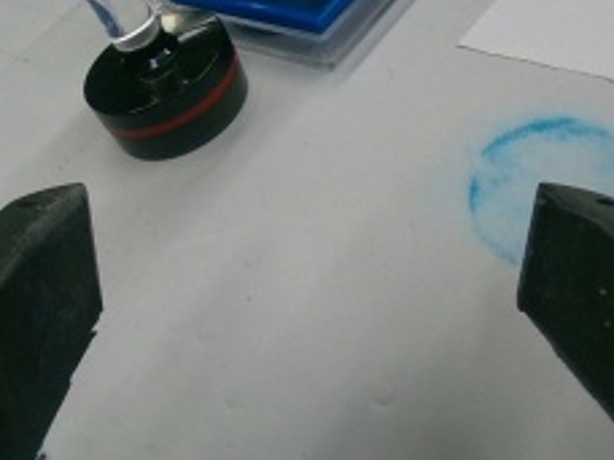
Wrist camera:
Q1. 0.3 meters — is the point at (383, 154) closer than that to the camera? Yes or no?
A1. yes

Q2. Could you check if the point at (381, 168) is closer to the camera than 0.1 meters? Yes or no?
A2. no

Q3. what is distance of the point at (402, 20) to the camera
(Unit: m)
A3. 0.204 meters

Q4. What depth would a depth sensor at the camera report for the point at (224, 294), in m?
A4. 0.156 meters

Q5. How far into the scene is the point at (90, 383), counting from the camera, in m?
A5. 0.151 meters

Q6. Measure the straight-line distance from the point at (402, 20) to the point at (224, 294). (Unit: m)
A6. 0.115 meters

